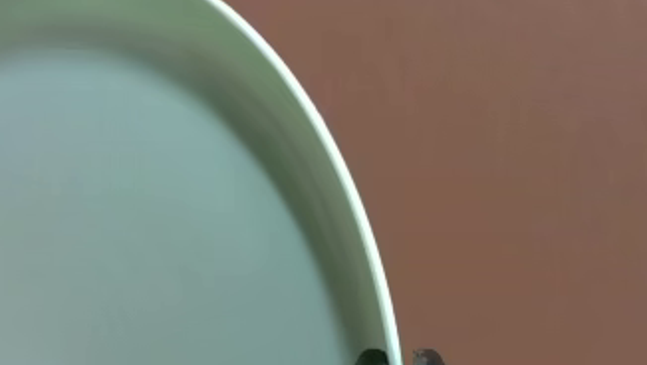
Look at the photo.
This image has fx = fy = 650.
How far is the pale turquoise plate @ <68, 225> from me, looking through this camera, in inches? Approximately 5.1 inches
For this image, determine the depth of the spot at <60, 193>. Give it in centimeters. Approximately 13.0 centimeters
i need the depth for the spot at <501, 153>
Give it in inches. Approximately 15.4 inches
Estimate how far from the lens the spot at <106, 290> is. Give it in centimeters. Approximately 12.6 centimeters
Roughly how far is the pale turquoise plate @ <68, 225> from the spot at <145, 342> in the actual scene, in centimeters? Approximately 2.7 centimeters
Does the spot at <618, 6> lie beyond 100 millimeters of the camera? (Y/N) Y
